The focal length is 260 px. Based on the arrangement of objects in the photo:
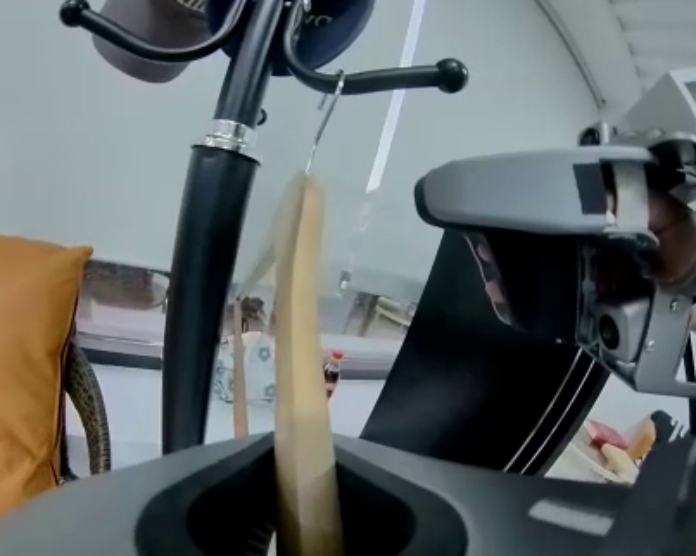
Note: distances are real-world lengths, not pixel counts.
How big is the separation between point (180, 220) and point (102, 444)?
35.9cm

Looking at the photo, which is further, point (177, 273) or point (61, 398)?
point (61, 398)

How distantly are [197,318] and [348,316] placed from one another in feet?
3.365

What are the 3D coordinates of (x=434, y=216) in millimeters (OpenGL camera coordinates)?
(39, 28, -117)

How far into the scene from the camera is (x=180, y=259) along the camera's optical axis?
0.166 meters

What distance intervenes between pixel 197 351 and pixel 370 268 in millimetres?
661

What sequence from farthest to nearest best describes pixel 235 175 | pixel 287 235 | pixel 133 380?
pixel 133 380 → pixel 235 175 → pixel 287 235

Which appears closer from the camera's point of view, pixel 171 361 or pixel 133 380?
pixel 171 361

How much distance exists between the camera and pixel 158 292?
0.752 m

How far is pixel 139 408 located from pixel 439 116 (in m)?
1.248

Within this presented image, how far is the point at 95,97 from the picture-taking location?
35.1 cm

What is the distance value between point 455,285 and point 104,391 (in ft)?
3.135

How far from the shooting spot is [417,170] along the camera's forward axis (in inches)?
31.41

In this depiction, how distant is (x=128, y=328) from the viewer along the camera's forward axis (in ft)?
2.253

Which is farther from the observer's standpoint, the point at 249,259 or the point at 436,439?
the point at 249,259

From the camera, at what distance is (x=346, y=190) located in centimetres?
70.8

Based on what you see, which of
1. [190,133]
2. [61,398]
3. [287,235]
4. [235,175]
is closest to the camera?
[287,235]

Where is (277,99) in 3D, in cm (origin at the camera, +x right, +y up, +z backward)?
(-15.4, 44.0, -56.3)

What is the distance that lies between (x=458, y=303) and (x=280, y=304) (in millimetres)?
534

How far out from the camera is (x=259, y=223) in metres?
0.620

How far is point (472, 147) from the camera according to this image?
34.79 inches

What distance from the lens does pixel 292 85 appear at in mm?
569

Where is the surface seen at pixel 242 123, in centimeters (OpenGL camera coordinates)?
(-6.9, 11.1, -16.2)
